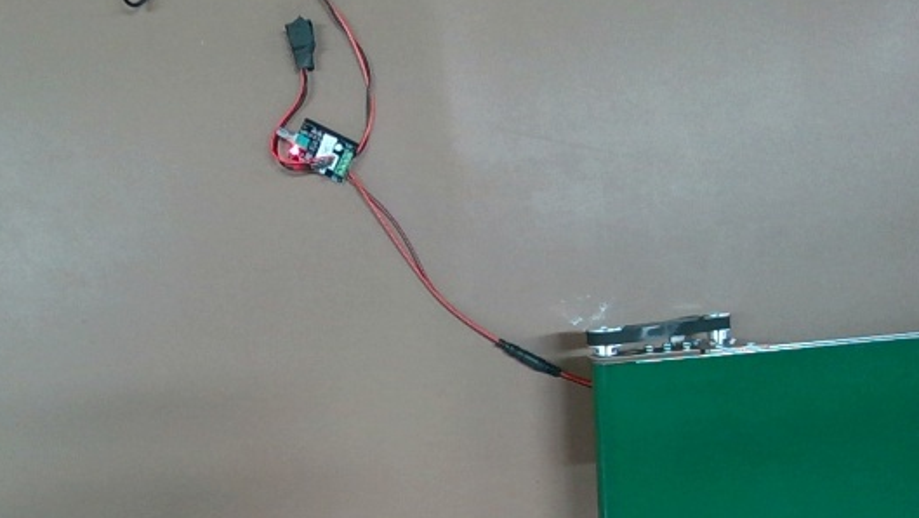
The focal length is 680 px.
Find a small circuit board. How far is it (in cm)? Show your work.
Pixel: (332, 152)
Endpoints: (296, 137), (350, 165)
Span in pixels = sqrt((350 - 296)**2 + (165 - 137)**2) = 61 px
Physical span ~ 4.9 cm
Distance = focal length * physical span / span in pixels = 680 * 4.9 / 61 = 54.6 cm
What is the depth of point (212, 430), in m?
0.592
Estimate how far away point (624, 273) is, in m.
0.569
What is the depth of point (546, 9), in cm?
53.7
